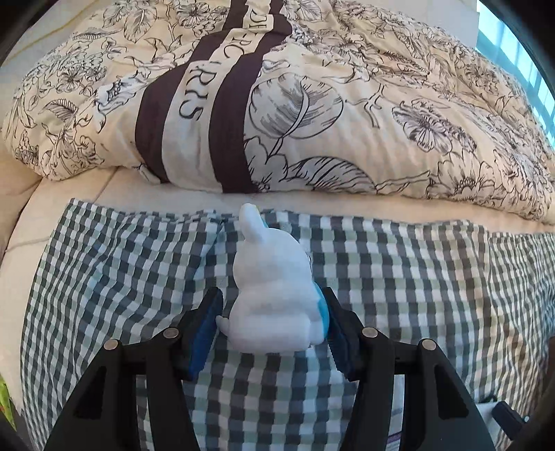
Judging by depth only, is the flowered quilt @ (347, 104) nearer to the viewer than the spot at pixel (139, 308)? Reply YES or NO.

NO

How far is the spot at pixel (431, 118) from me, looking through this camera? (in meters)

0.155 m.

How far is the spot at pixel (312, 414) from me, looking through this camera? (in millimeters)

It's roughly 100 mm from the lens.

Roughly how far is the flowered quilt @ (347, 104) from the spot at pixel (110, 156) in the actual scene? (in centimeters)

About 26.4 cm apart.

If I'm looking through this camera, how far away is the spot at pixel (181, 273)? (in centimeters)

15.5 cm.

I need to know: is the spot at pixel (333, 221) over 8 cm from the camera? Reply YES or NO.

YES

